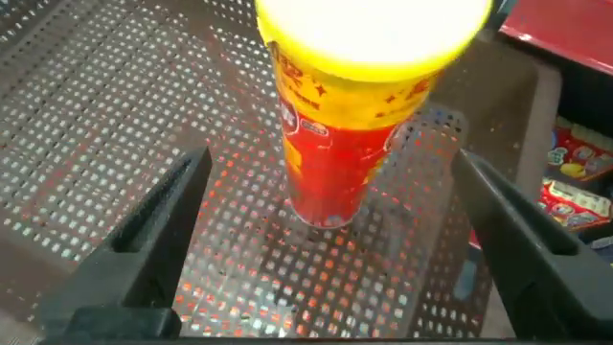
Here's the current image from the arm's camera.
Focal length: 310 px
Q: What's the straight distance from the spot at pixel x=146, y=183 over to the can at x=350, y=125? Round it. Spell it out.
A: twenty-four centimetres
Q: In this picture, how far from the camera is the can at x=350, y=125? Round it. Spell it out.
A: eleven centimetres
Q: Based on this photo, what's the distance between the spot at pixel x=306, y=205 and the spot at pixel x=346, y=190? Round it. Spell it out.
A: five centimetres
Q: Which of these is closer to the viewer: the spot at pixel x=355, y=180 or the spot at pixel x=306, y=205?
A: the spot at pixel x=355, y=180
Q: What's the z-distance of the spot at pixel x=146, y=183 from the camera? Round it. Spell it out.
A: twenty-nine centimetres
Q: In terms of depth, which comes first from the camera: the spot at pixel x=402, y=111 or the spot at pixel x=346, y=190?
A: the spot at pixel x=402, y=111
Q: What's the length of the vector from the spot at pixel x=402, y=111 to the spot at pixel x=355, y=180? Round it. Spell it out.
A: six centimetres
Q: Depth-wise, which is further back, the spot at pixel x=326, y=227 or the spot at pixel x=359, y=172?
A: the spot at pixel x=326, y=227
